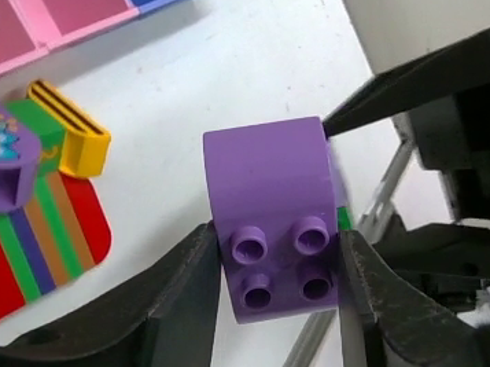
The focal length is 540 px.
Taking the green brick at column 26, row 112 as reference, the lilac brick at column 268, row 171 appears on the right side in the photo.
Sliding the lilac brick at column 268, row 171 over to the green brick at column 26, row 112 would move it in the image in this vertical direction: up.
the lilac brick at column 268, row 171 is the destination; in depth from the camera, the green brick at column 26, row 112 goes closer
